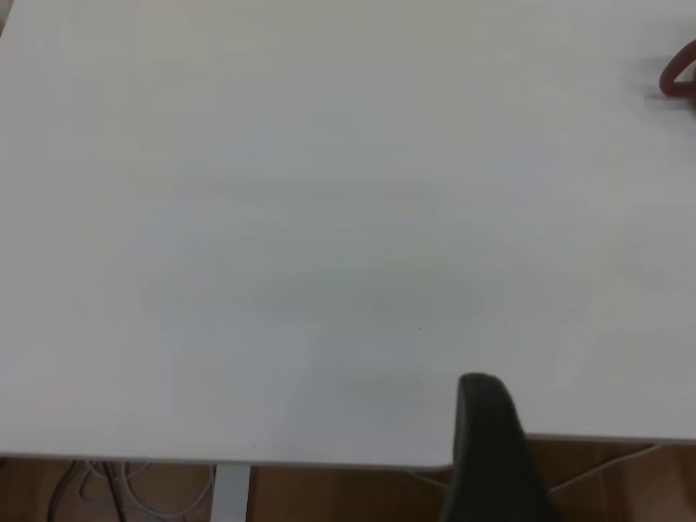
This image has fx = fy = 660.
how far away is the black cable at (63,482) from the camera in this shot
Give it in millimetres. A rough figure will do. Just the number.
1356

